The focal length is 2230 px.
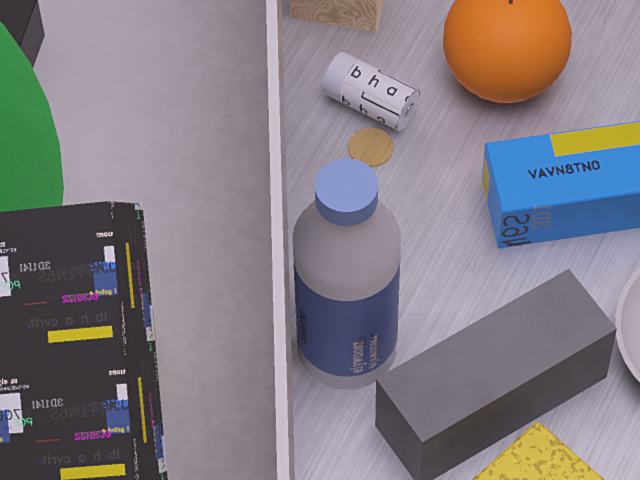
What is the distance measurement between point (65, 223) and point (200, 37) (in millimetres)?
448

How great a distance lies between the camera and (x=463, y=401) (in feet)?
3.65

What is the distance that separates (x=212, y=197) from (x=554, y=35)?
0.21 meters

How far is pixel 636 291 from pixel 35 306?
1.398 ft

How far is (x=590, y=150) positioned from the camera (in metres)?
1.21

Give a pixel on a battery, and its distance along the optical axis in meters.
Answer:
(370, 91), 1.245 meters

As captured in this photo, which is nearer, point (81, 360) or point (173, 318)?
point (81, 360)

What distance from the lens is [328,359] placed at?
3.775 feet

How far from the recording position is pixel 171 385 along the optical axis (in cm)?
117.5

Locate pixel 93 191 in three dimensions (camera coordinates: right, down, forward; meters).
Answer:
(-0.126, -0.027, 1.238)

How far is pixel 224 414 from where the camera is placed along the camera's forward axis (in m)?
1.17

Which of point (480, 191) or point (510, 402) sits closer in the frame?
point (510, 402)

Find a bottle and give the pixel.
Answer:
[346, 278]

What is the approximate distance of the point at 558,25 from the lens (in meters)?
1.23

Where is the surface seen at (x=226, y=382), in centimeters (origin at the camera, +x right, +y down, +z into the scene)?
(-4.9, 7.5, 117.6)

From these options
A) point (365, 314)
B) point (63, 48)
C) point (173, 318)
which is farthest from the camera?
point (63, 48)

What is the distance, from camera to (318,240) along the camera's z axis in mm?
1072

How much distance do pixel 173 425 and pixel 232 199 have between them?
141 mm

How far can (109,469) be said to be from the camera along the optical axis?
0.86 metres
